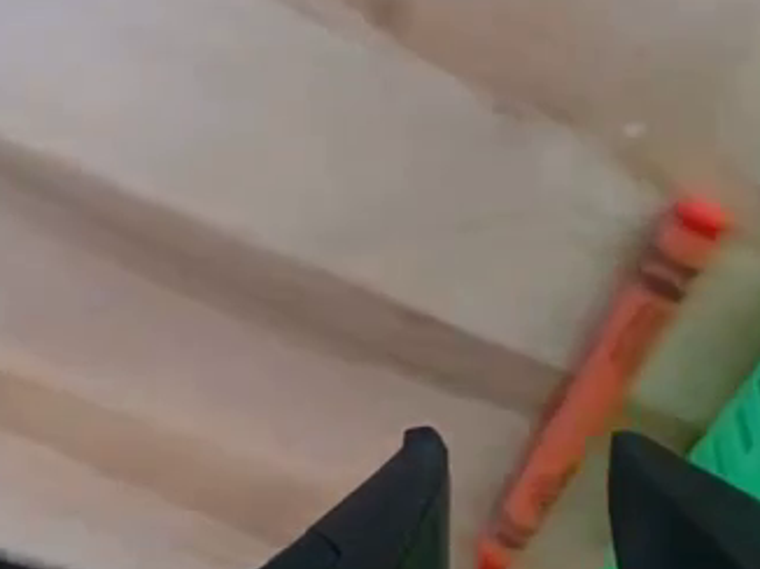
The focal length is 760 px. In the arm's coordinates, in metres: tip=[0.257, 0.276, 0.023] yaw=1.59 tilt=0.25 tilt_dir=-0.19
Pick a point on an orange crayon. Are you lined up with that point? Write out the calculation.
Orange crayon: pixel (600, 388)
Where the gripper would land: (537, 345)
Offset right in the image ≈ 0.011 m
Offset up in the image ≈ -0.006 m
Image right, in the arm's axes = (cos(yaw), sin(yaw)) = (cos(1.59), sin(1.59)) = (-0.019, 1.000)
Image up, in the arm's axes = (-sin(yaw), cos(yaw)) = (-1.000, -0.019)
Move = offset right × image right + offset up × image up = 0.011 × (-0.019, 1.000) + (-0.006) × (-1.000, -0.019) = (0.006, 0.011) m
Goal = tip + move = (0.257, 0.276) + (0.006, 0.011) = (0.263, 0.287) m
Length of the move = √(0.006² + 0.011²) = 0.013 m
Lined up (within 0.02 m)? 0.013 < 0.02, so yes
